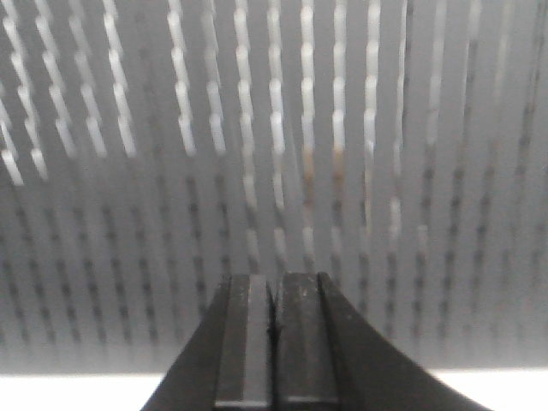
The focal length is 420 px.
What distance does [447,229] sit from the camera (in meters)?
0.237

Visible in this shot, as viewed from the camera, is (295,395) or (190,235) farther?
(190,235)

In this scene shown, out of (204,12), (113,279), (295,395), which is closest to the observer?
(295,395)

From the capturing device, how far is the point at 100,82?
0.218 metres

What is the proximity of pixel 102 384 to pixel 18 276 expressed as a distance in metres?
0.086

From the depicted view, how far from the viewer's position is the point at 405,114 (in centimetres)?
21.9

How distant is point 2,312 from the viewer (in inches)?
10.13

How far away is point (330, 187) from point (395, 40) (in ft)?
0.264

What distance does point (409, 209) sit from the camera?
23.4cm

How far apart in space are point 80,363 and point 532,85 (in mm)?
304

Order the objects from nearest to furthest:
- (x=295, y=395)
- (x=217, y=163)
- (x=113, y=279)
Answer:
(x=295, y=395), (x=217, y=163), (x=113, y=279)

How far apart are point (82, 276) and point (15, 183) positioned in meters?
0.064

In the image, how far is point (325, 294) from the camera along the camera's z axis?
0.095m

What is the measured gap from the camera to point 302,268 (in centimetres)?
24.4

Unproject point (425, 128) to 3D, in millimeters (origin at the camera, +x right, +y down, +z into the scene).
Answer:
(79, -33, 221)

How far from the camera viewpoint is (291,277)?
10.4 cm

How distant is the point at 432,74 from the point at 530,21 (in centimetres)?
5.2

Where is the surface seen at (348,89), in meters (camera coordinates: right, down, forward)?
(0.037, -0.052, 0.216)

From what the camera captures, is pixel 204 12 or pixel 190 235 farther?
pixel 190 235

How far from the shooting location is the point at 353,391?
2.49 inches

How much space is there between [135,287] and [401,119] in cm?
17.8

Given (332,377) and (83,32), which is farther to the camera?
(83,32)

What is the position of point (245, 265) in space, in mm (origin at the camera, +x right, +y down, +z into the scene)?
(-17, 42, 245)
